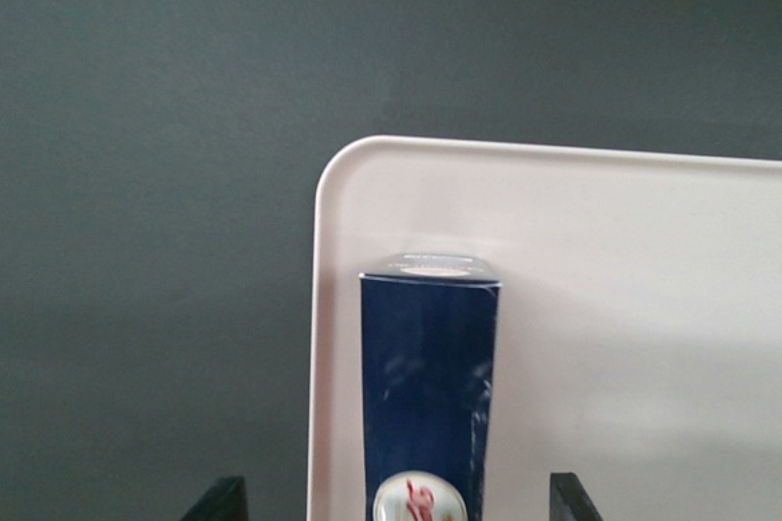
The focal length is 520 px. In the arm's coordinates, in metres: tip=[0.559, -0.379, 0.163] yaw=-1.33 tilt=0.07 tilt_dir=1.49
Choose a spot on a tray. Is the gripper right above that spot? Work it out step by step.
Tray: at (642, 288)
Spot straight below the gripper: (413, 406)
Offset right in the picture ≈ 0.124 m
Offset up in the picture ≈ 0.042 m
Picture right, in the arm's axes = (cos(yaw), sin(yaw)) = (cos(-1.33), sin(-1.33)) = (0.238, -0.971)
Picture up, in the arm's axes = (-sin(yaw), cos(yaw)) = (0.971, 0.238)
Move = offset right × picture right + offset up × picture up = 0.124 × (0.238, -0.971) + 0.042 × (0.971, 0.238) = (0.070, -0.110) m
Goal = tip + move = (0.559, -0.379) + (0.070, -0.110) = (0.629, -0.489) m
Length of the move = √(0.070² + (-0.110)²) = 0.130 m
Lined up (within 0.02 m)? 0.130 ≥ 0.02, so no
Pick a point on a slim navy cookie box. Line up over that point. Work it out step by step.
Slim navy cookie box: at (429, 434)
Spot straight below the gripper: (413, 406)
Offset right in the picture ≈ 0.006 m
Offset up in the picture ≈ -0.013 m
Picture right, in the arm's axes = (cos(yaw), sin(yaw)) = (cos(-1.33), sin(-1.33)) = (0.238, -0.971)
Picture up, in the arm's axes = (-sin(yaw), cos(yaw)) = (0.971, 0.238)
Move = offset right × picture right + offset up × picture up = 0.006 × (0.238, -0.971) + (-0.013) × (0.971, 0.238) = (-0.011, -0.009) m
Goal = tip + move = (0.559, -0.379) + (-0.011, -0.009) = (0.548, -0.388) m
Length of the move = √((-0.011)² + (-0.009)²) = 0.014 m
Lined up already (within 0.02 m)? 0.014 < 0.02, so yes
